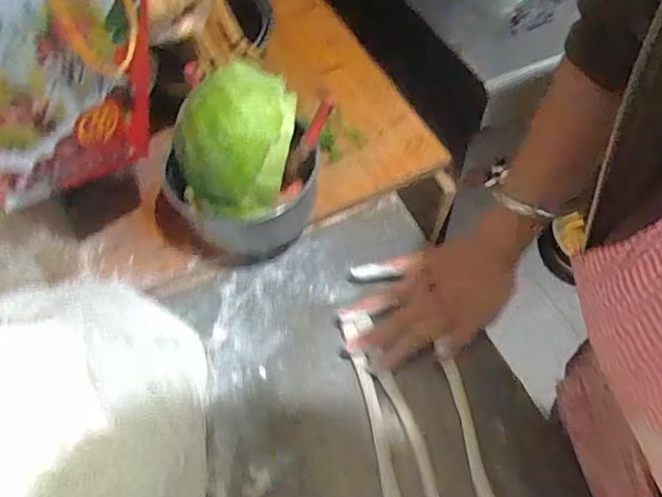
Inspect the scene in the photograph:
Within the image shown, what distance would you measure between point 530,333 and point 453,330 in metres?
0.802

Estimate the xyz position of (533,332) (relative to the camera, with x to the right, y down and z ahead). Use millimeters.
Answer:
(482, 201, 1216)

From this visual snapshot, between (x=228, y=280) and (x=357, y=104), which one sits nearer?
(x=228, y=280)

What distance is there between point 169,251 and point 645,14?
496 millimetres

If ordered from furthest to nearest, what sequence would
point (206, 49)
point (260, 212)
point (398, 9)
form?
1. point (398, 9)
2. point (206, 49)
3. point (260, 212)

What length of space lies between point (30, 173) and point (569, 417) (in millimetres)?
495

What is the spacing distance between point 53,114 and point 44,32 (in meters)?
0.069

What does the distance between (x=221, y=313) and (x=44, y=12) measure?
0.326 meters

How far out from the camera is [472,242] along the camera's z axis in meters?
0.518

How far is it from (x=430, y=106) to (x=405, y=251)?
282mm

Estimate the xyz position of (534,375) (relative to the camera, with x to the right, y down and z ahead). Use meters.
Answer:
(0.482, 0.300, 1.212)

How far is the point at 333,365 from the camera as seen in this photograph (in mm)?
525

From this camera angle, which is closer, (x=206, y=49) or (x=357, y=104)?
(x=206, y=49)

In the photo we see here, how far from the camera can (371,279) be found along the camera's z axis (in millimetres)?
560

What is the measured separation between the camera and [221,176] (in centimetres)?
48.1

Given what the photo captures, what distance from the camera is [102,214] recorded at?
606 mm

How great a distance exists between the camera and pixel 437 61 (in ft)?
2.460

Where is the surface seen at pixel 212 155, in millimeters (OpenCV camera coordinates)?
(-109, -85, 468)

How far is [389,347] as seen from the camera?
1.676 feet

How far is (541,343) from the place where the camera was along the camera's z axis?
1.215 metres

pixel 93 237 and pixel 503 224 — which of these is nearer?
pixel 503 224

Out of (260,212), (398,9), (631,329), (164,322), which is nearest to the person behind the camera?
(631,329)

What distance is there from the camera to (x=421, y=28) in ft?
2.538
